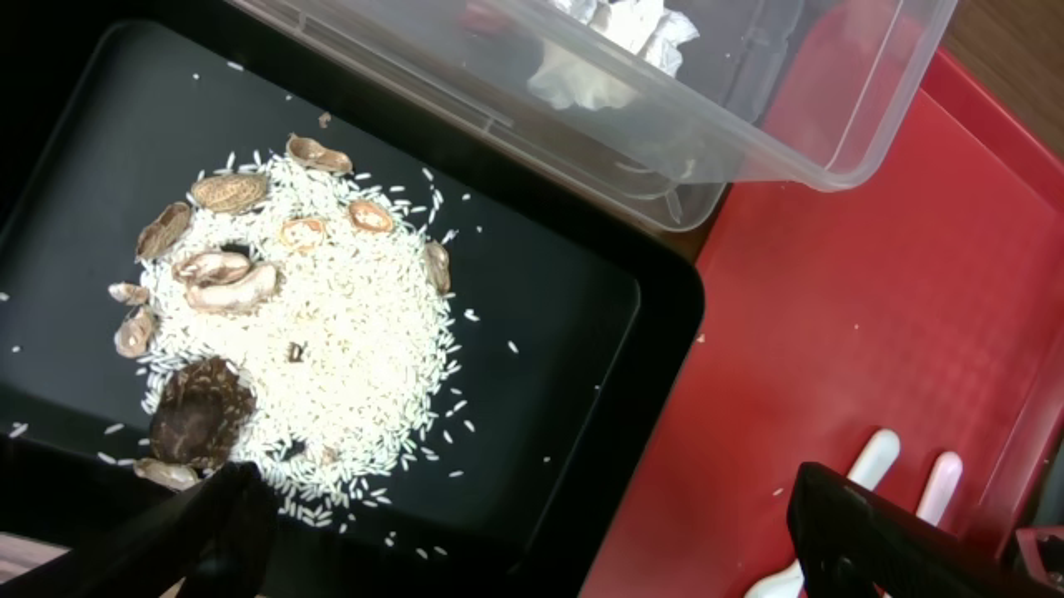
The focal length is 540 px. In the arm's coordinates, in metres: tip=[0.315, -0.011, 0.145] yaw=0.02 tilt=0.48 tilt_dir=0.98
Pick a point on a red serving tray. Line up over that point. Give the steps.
Red serving tray: at (885, 324)
Where the gripper would land: (432, 353)
Offset right in the picture: about 0.266 m
Offset up in the picture: about 0.007 m
Picture right, in the arm's axes = (cos(yaw), sin(yaw)) = (cos(0.02), sin(0.02)) = (1.000, 0.020)
Picture up, in the arm's axes = (-sin(yaw), cos(yaw)) = (-0.020, 1.000)
Move = offset right * picture right + offset up * picture up = 0.266 * (1.000, 0.020) + 0.007 * (-0.020, 1.000) = (0.266, 0.012) m
New position = tip + move = (0.315, -0.011) + (0.266, 0.012) = (0.581, 0.001) m
Length of the move = sqrt(0.266^2 + 0.012^2) = 0.266 m
Lined up before moving (within 0.02 m)? 0.266 >= 0.02, so no
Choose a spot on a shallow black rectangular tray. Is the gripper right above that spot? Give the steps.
Shallow black rectangular tray: at (577, 291)
Where the gripper would land: (432, 353)
Offset right in the picture: about 0.069 m
Offset up in the picture: about 0.028 m
Picture right, in the arm's axes = (cos(yaw), sin(yaw)) = (cos(0.02), sin(0.02)) = (1.000, 0.020)
Picture up, in the arm's axes = (-sin(yaw), cos(yaw)) = (-0.020, 1.000)
Move = offset right * picture right + offset up * picture up = 0.069 * (1.000, 0.020) + 0.028 * (-0.020, 1.000) = (0.068, 0.029) m
New position = tip + move = (0.315, -0.011) + (0.068, 0.029) = (0.383, 0.018) m
Length of the move = sqrt(0.068^2 + 0.029^2) = 0.074 m
Lined up (within 0.02 m)? 0.074 >= 0.02, so no
